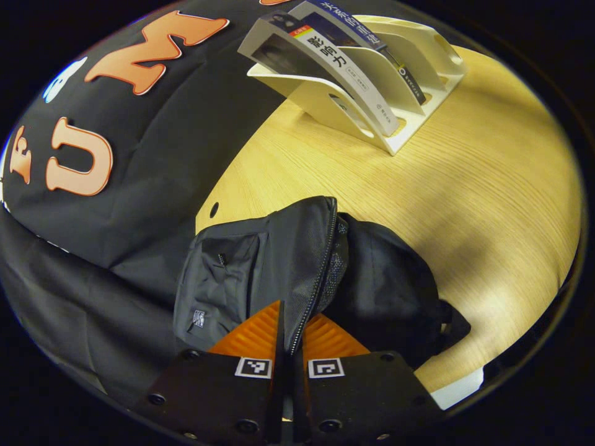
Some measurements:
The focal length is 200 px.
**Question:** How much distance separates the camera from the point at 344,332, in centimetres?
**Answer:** ~9.5 cm.

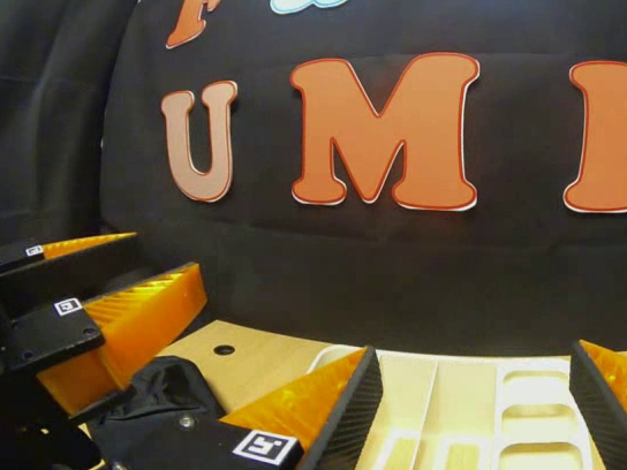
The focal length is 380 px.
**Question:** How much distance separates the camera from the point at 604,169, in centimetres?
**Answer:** ~44.0 cm.

